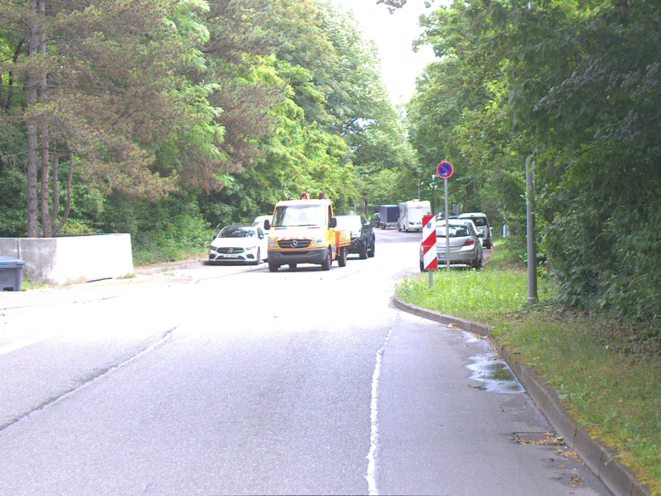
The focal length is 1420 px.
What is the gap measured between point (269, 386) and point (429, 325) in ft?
24.8

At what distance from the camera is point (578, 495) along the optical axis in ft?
26.6

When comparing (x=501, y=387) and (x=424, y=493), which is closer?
(x=424, y=493)

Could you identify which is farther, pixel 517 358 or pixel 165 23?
pixel 165 23

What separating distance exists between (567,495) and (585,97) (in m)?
4.56

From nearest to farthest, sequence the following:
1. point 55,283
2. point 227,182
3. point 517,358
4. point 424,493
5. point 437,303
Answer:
point 424,493 → point 517,358 → point 437,303 → point 55,283 → point 227,182

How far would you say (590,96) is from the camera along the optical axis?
11.9 metres

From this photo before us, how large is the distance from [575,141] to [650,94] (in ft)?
10.0

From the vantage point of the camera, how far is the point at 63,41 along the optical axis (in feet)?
122

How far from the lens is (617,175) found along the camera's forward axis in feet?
47.2

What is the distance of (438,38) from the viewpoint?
38930 mm

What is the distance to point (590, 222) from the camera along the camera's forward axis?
58.5 ft

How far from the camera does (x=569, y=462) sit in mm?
9160

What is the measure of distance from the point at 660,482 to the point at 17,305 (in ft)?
62.2

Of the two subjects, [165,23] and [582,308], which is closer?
[582,308]

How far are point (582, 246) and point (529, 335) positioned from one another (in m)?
2.92

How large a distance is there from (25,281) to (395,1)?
12.7 metres

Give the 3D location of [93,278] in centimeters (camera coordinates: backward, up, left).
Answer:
(-3160, -67, 529)

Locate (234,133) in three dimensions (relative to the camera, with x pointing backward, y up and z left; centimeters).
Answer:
(-4625, 373, 316)

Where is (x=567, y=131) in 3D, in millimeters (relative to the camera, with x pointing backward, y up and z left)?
(-14434, 1179, -2418)

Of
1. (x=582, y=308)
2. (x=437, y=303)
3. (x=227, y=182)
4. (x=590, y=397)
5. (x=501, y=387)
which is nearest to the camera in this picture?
(x=590, y=397)

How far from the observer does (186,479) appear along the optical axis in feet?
27.6

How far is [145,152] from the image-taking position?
36844 mm
